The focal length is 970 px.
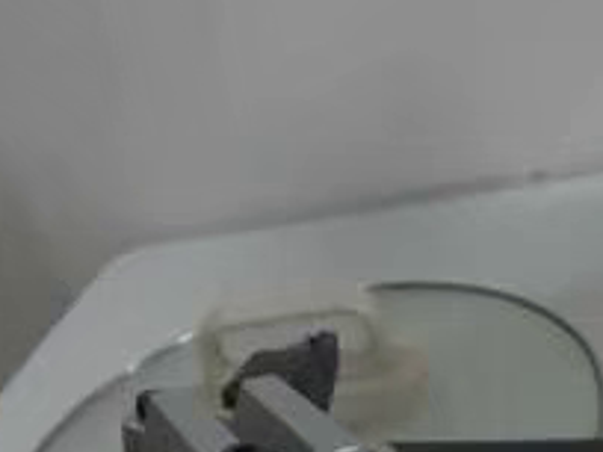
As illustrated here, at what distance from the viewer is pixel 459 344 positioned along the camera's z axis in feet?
1.751

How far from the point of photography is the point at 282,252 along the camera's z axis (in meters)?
0.714

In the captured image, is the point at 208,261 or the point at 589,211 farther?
the point at 208,261

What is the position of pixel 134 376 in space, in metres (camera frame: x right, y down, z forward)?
(-0.092, 0.084, 0.593)

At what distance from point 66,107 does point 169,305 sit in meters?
0.198

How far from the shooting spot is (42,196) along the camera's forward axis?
0.811 metres

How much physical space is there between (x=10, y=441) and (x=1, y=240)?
298mm

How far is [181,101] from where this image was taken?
2.504ft

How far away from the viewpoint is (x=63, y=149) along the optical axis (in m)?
0.794

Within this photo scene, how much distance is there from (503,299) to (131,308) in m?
0.260

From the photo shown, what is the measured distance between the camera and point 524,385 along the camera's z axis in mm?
481

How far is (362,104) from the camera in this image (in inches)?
29.16

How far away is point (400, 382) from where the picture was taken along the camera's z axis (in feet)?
1.510

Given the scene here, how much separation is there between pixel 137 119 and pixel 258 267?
0.163 m

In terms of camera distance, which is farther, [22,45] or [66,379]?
[22,45]

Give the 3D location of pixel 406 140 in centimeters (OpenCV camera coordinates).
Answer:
(8.1, -6.6, 74.5)

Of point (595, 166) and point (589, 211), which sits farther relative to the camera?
point (595, 166)

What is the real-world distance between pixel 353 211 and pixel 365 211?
12mm

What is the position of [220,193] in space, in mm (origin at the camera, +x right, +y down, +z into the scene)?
(-61, -27, 786)

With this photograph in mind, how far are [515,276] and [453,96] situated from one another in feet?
0.603

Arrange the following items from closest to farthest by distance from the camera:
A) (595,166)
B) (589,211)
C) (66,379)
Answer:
1. (66,379)
2. (589,211)
3. (595,166)

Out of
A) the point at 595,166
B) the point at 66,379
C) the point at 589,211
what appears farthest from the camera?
the point at 595,166

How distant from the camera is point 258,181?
2.552ft
